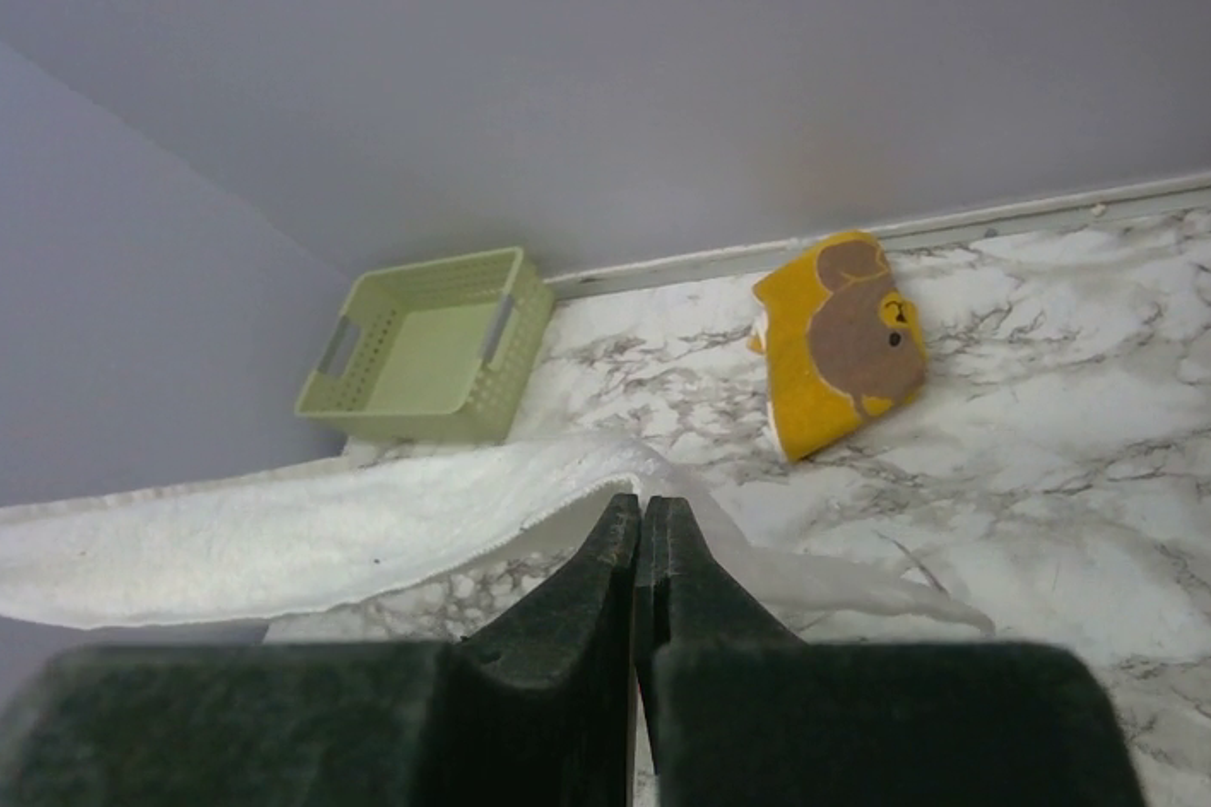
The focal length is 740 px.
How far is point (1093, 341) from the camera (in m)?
0.548
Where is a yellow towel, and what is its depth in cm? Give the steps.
Location: (837, 329)
Endpoints: (768, 373), (905, 300)
Size in pixels = √((905 − 768)² + (373 − 300)²) = 155 px
Physical size ≈ 12.5 cm
Depth = focal length × physical size ÷ size in pixels = 740 × 12.5 ÷ 155 = 59.7 cm
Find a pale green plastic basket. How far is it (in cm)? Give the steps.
Location: (419, 376)
Endpoints: (395, 438), (461, 256)
Size in pixels = √((461 − 395)² + (438 − 256)²) = 194 px
Physical size ≈ 22.7 cm
Depth = focal length × physical size ÷ size in pixels = 740 × 22.7 ÷ 194 = 86.6 cm
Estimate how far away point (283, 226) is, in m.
0.925
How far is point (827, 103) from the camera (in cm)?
59.4
